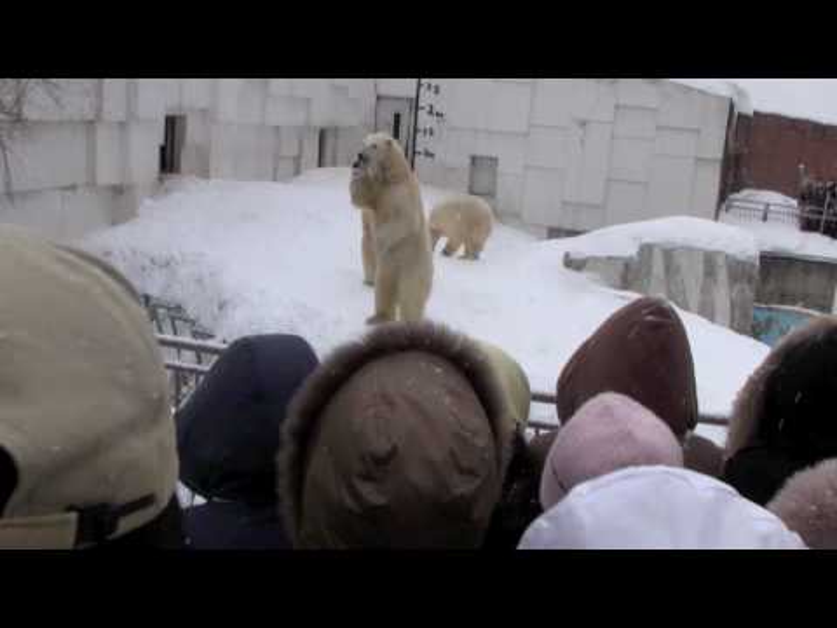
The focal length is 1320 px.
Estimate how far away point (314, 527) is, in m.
1.81
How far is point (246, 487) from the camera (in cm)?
197.7
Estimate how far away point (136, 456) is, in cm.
167.1
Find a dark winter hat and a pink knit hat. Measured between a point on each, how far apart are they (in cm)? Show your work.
Dark winter hat: pixel (398, 443), depth ≈ 178.2 cm
Pink knit hat: pixel (605, 445), depth ≈ 184.4 cm
Offset across the image ≈ 28.9 cm
Depth offset = 184.4 − 178.2 = 6.2 cm
Straight-line distance = √(offset across the image² + depth offset²) = √(28.9² + 6.2²) = 29.6 cm
